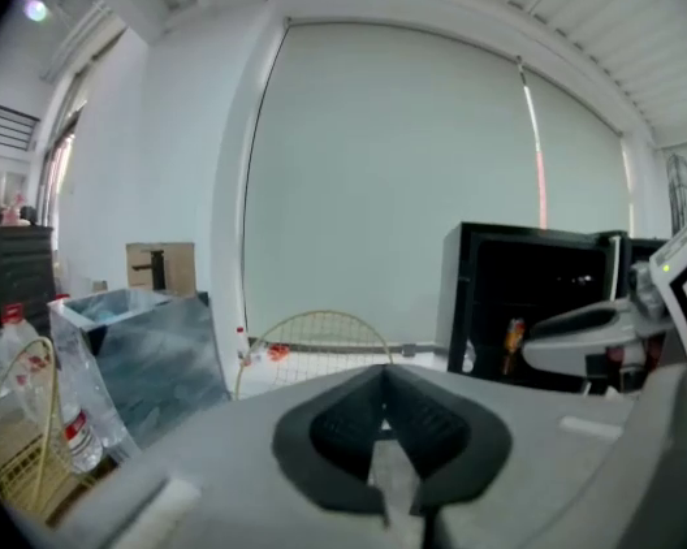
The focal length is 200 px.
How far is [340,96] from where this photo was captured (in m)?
0.79

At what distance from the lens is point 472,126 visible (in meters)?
0.74

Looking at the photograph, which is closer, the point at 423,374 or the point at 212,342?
the point at 423,374

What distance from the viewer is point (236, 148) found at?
0.78 metres

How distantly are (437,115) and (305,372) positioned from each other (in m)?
1.49

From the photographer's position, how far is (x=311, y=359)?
1023 millimetres

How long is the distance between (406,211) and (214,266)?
0.89m

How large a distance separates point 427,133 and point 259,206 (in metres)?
0.91

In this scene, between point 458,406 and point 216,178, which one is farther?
point 216,178

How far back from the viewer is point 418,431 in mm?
72

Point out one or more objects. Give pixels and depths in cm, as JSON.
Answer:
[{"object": "orange can", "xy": [514, 341], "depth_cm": 49.2}]

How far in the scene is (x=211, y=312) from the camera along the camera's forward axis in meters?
0.77

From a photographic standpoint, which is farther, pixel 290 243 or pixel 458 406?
pixel 290 243

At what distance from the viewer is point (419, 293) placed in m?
0.91

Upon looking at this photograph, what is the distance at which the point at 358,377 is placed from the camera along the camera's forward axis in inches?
3.72

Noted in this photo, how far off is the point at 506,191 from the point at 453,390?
1196 millimetres

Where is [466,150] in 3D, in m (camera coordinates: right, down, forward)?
(0.612, -0.645, 0.769)

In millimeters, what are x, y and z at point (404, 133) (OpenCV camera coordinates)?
(276, -694, 792)
